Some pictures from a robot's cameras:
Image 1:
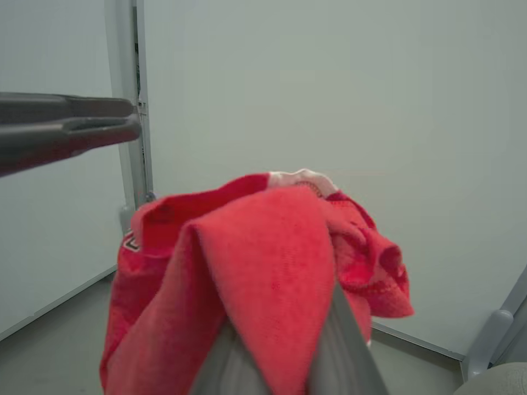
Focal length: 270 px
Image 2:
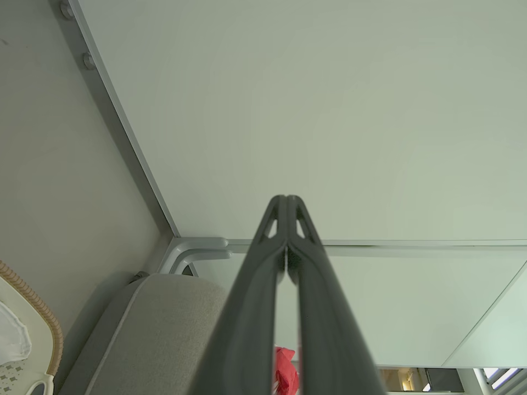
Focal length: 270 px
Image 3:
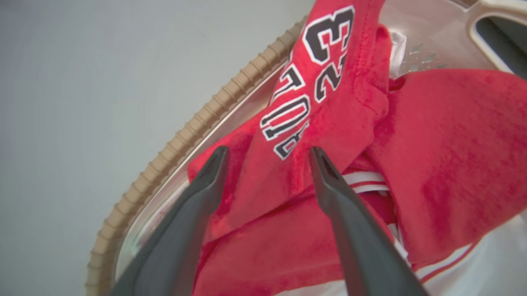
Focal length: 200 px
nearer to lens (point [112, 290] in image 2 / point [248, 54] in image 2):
Point [248, 54] in image 2.
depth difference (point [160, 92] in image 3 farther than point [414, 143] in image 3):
14.3 centimeters.
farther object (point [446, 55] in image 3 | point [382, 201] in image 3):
Point [446, 55] in image 3.
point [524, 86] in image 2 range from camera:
47.5 centimeters.
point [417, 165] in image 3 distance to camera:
12.9 centimeters.
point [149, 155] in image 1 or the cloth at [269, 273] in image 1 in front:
The cloth at [269, 273] in image 1.
